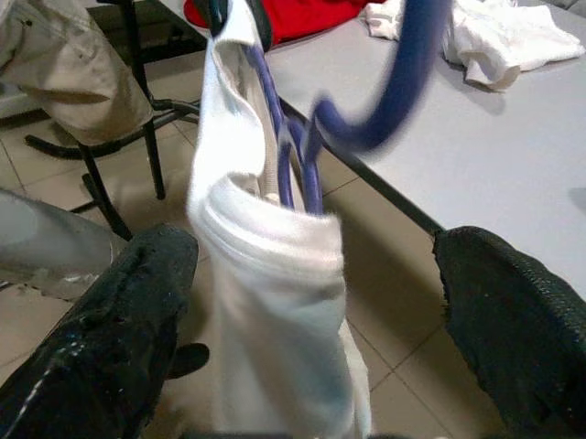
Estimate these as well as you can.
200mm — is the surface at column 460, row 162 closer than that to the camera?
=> no
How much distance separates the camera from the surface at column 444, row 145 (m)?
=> 0.366m
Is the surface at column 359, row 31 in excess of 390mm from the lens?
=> yes
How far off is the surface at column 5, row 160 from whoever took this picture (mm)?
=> 1254mm
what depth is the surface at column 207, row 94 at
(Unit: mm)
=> 176mm
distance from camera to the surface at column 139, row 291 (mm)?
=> 69mm
